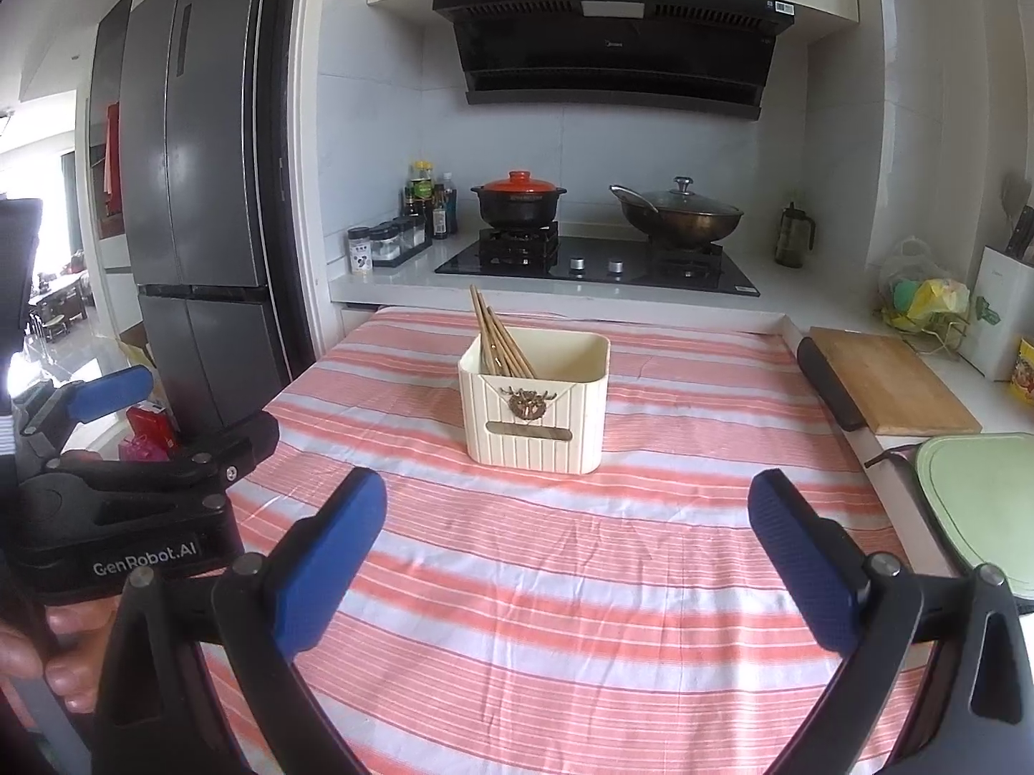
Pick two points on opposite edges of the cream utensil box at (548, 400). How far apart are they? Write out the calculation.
True size: about 15.6 cm
Opposite edges: (461, 394), (605, 405)
Apparent size = sqrt((605 - 461)^2 + (405 - 394)^2) = 144 px
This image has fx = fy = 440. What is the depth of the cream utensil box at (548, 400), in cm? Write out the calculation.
Depth = focal length * true size / apparent size = 440 * 15.6 / 144 = 47.7 cm
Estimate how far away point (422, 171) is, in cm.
129.4
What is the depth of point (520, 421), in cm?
47.0
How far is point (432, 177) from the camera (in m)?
1.328
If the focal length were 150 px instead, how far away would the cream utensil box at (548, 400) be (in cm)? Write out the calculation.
Depth = focal length * true size / apparent size = 150 * 15.6 / 144 = 16.2 cm
